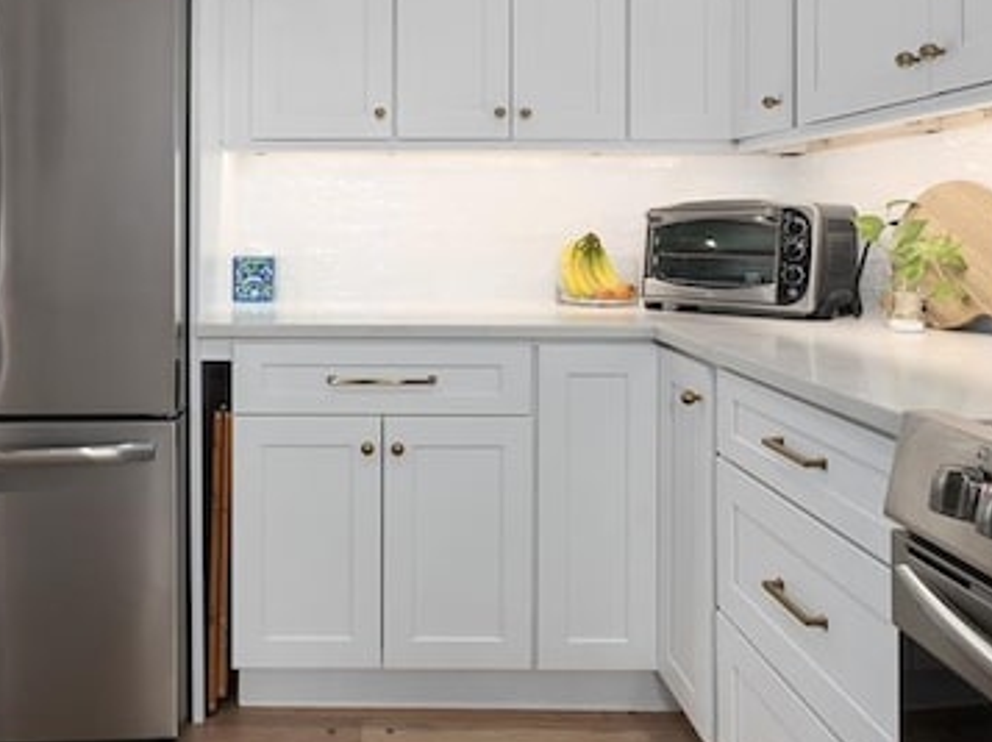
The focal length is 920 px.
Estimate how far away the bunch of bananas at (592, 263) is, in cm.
272.7
